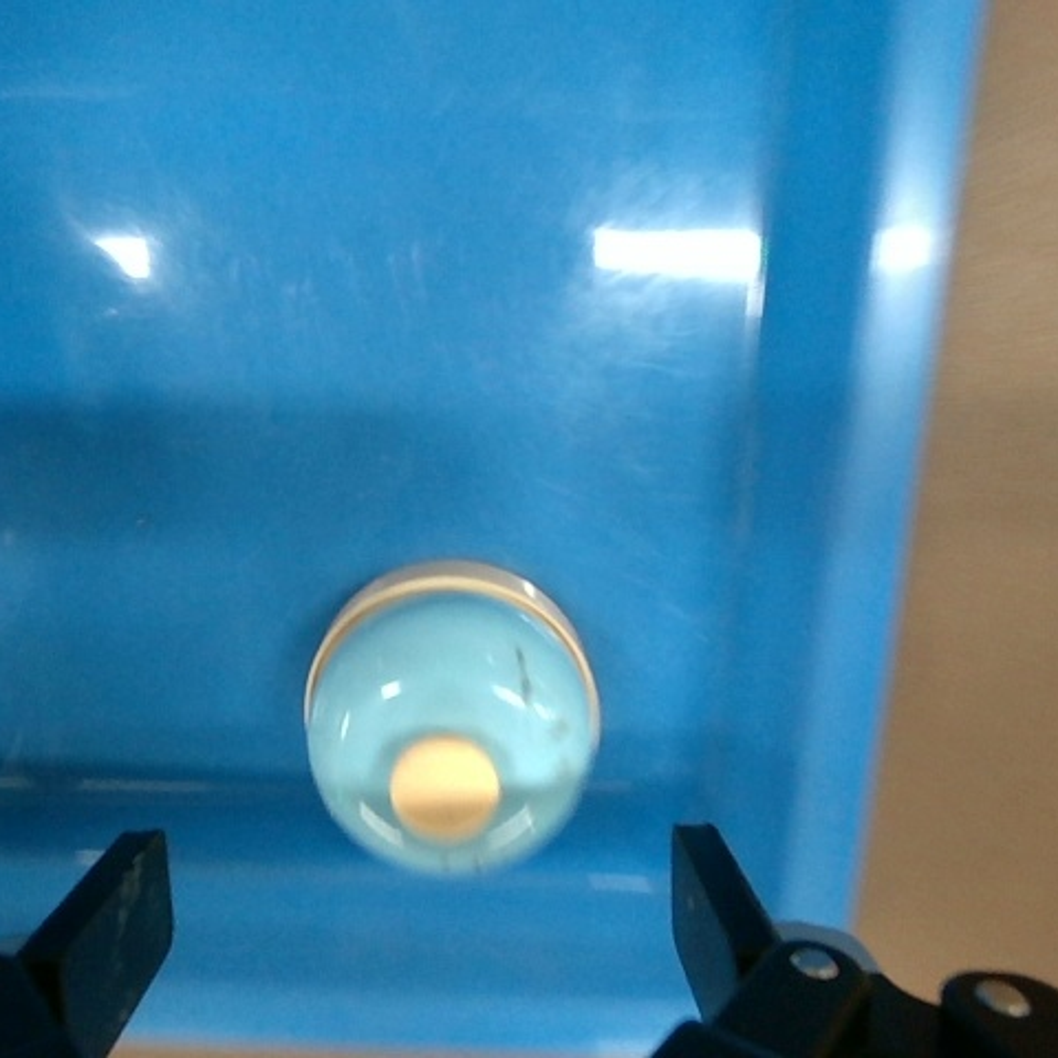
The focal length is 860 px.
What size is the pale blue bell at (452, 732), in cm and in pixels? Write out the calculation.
True size: about 6.6 cm
Edge pixels: (452, 560), (452, 873)
Size in the image = 873 - 560 = 313 px
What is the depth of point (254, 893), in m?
0.20
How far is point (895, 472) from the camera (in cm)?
16.0
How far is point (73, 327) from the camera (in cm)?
18.5
